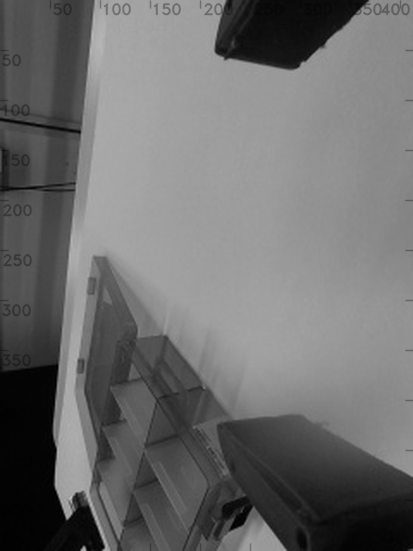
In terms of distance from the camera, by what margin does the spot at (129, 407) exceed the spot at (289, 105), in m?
0.096 m
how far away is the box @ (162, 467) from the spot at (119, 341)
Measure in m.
0.092 m
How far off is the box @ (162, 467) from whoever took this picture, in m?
0.249 m
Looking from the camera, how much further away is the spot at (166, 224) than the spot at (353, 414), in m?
0.123 m
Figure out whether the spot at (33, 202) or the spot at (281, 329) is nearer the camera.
The spot at (281, 329)
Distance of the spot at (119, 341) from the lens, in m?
0.280 m
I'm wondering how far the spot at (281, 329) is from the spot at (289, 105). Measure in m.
0.118 m
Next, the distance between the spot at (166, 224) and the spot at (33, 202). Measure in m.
1.343 m
